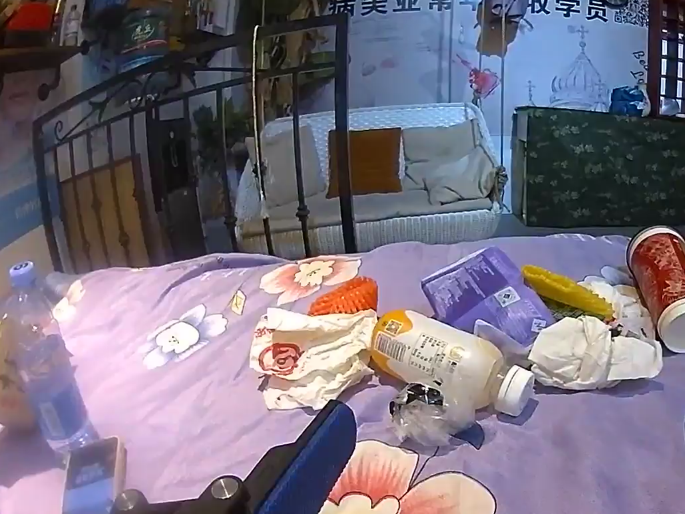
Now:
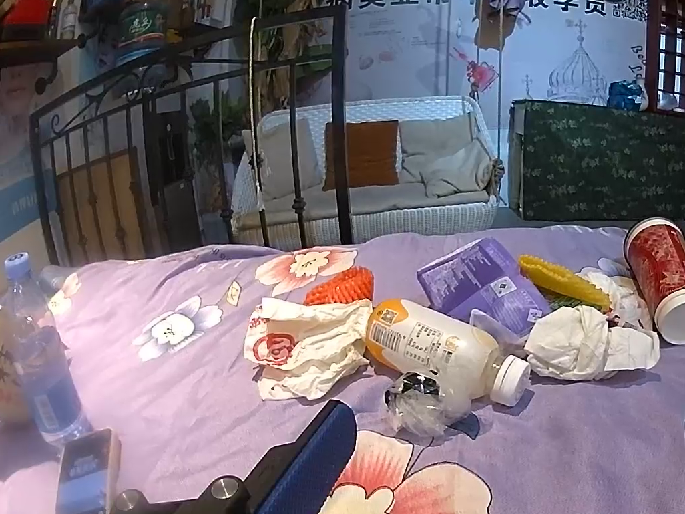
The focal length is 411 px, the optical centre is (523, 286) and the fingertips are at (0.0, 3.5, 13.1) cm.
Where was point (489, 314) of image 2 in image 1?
[493, 324]
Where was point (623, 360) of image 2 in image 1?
[626, 370]
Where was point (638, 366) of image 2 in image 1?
[641, 375]
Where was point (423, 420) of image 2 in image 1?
[428, 429]
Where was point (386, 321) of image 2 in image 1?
[391, 332]
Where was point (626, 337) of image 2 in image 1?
[629, 347]
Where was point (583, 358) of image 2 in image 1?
[586, 368]
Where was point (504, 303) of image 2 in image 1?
[508, 313]
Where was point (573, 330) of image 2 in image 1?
[576, 340]
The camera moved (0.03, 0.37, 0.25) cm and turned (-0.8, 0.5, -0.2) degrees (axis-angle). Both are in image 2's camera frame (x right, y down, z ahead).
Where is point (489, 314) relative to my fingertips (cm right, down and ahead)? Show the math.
In image 1: (493, 324)
Lens distortion: small
Corrected for the turn = (493, 324) rotated by (0.8, -0.5, 0.2) degrees = (489, 318)
Shift in y = 318 - 314 = 4 px, too small to triangulate
Estimated depth ≈ 38.4 cm
Right of the camera = (x - centre x) × depth / focal length = (489 - 523) × 38.4 / 411 = -3.2 cm
Down from the camera = (y - centre y) × depth / focal length = (314 - 286) × 38.4 / 411 = 2.6 cm
Offset = (right, down, depth) - fingertips = (-3.2, 2.6, 38.4) - (0.0, 3.5, 13.1) = (-3.2, -0.9, 25.3) cm
If I closed now, would that point be between the fingertips? no
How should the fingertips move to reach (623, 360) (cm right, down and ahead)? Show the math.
In image 1: (626, 370)
Lens distortion: small
Corrected for the turn = (626, 370) rotated by (0.8, -0.5, 0.2) degrees = (622, 364)
Shift in y = 364 - 360 = 4 px, too small to triangulate
Estimated depth ≈ 33.9 cm
Right of the camera ≈ 8.5 cm
Down from the camera ≈ 6.3 cm
Offset = (right, down, depth) - fingertips = (8.5, 6.3, 33.9) - (0.0, 3.5, 13.1) = (8.5, 2.8, 20.8) cm
If I closed now, would that point be between the fingertips? no
